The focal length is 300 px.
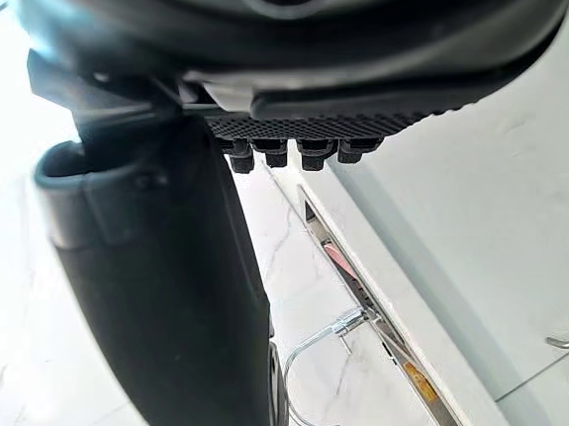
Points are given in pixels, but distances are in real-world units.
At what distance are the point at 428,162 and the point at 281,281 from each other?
0.625 metres

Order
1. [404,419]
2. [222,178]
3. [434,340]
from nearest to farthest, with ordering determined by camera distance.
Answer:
1. [222,178]
2. [434,340]
3. [404,419]

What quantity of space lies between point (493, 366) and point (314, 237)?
22.85 inches

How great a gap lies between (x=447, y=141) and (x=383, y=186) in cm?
10.0

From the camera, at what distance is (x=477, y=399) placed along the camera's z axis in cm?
29.7

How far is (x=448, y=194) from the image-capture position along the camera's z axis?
368 mm

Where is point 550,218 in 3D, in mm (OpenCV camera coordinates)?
(320, 7, 356)

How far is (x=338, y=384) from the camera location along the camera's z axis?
2.775 feet

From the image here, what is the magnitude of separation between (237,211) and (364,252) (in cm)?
28.4

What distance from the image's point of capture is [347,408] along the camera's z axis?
834mm

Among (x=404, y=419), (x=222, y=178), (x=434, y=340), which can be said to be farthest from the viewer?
(x=404, y=419)

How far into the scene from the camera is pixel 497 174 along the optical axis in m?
0.369

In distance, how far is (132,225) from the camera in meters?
0.048

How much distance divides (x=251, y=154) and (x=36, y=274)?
117.2 cm

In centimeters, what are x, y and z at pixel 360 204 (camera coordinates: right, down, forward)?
(9.2, -1.0, 36.3)

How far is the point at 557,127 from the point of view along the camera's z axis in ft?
1.228

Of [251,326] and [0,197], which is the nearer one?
[251,326]

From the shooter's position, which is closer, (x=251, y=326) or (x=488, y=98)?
(x=251, y=326)

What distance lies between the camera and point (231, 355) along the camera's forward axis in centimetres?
5.9

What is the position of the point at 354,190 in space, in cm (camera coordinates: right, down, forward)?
(8.6, -2.8, 36.8)

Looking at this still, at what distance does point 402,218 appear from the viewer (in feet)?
1.195

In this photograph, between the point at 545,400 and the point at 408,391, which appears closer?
the point at 545,400

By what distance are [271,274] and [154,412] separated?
2.837ft
